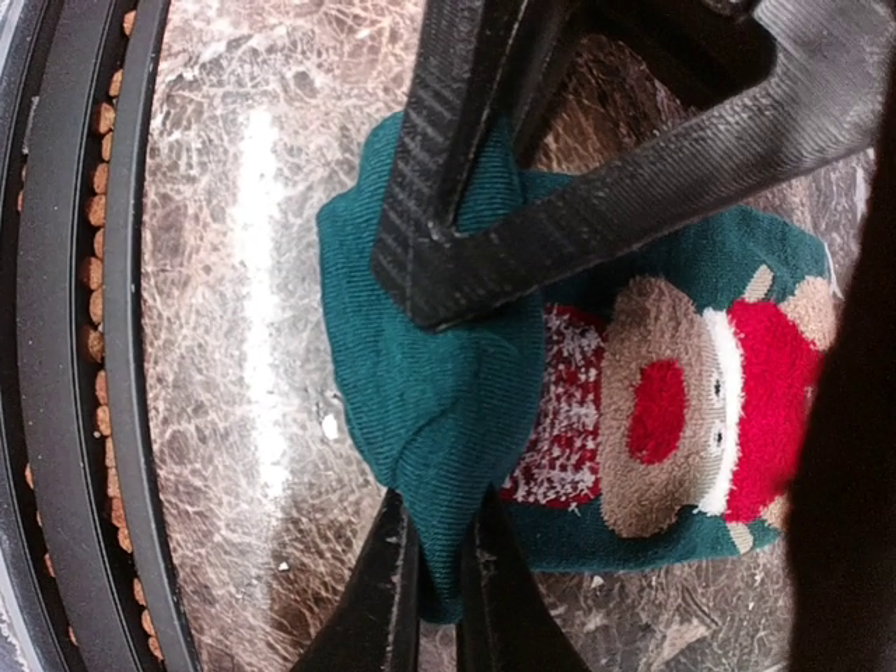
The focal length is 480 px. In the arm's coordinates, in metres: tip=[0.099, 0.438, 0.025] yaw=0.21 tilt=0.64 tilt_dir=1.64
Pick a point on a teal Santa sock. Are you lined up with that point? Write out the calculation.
Teal Santa sock: pixel (658, 406)
Spot straight below the gripper: (440, 508)
Gap right in the picture ≈ 0.046 m
Gap up in the picture ≈ 0.016 m
Picture right, in the arm's axes = (cos(yaw), sin(yaw)) = (cos(0.21), sin(0.21)) = (0.978, 0.208)
Picture up, in the arm's axes = (-sin(yaw), cos(yaw)) = (-0.208, 0.978)
Move = gap right · picture right + gap up · picture up = 0.046 · (0.978, 0.208) + 0.016 · (-0.208, 0.978) = (0.042, 0.025) m
Goal = tip + move = (0.099, 0.438) + (0.042, 0.025) = (0.141, 0.463) m
Length of the move = √(0.042² + 0.025²) = 0.049 m
Lined up (within 0.02 m)? 0.049 ≥ 0.02, so no
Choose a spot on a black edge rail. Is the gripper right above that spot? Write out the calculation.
Black edge rail: pixel (52, 350)
Spot straight below the gripper: (440, 508)
Gap right in the picture ≈ -0.091 m
Gap up in the picture ≈ 0.028 m
Picture right, in the arm's axes = (cos(yaw), sin(yaw)) = (cos(0.21), sin(0.21)) = (0.978, 0.208)
Picture up, in the arm's axes = (-sin(yaw), cos(yaw)) = (-0.208, 0.978)
Move = gap right · picture right + gap up · picture up = -0.091 · (0.978, 0.208) + 0.028 · (-0.208, 0.978) = (-0.095, 0.008) m
Goal = tip + move = (0.099, 0.438) + (-0.095, 0.008) = (0.004, 0.446) m
Length of the move = √((-0.095)² + 0.008²) = 0.095 m
Lined up (within 0.02 m)? 0.095 ≥ 0.02, so no
